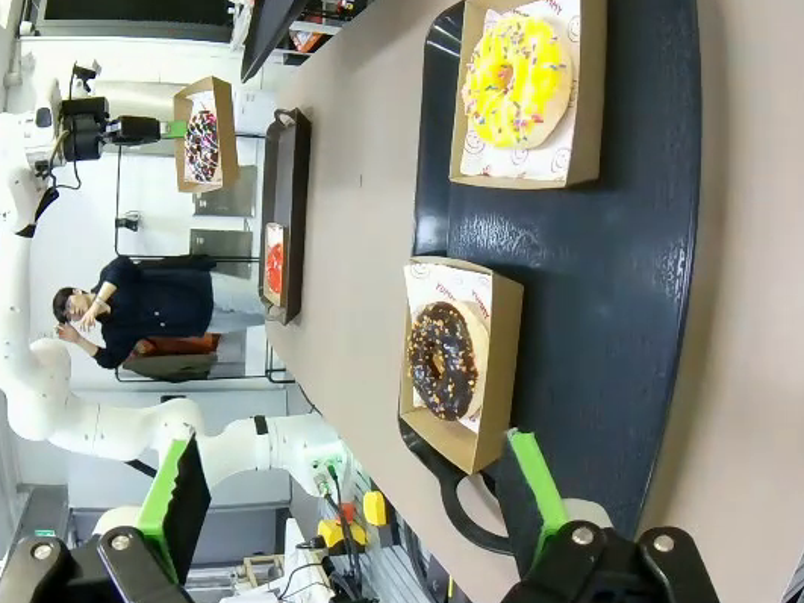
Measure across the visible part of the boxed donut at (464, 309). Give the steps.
Actual span ≈ 15.2 cm
Opposite edges: (456, 465), (464, 260)
Span in the image = √((464 - 456)² + (465 - 260)²) = 205 px
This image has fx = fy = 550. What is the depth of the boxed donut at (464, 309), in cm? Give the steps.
Depth = focal length · actual span / span in the image = 550 · 15.2 / 205 = 40.8 cm
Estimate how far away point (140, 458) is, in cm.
105.1
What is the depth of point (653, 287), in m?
0.258
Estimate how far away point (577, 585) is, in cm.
7.6
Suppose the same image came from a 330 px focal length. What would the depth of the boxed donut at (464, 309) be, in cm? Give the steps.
Depth = focal length · actual span / span in the image = 330 · 15.2 / 205 = 24.5 cm
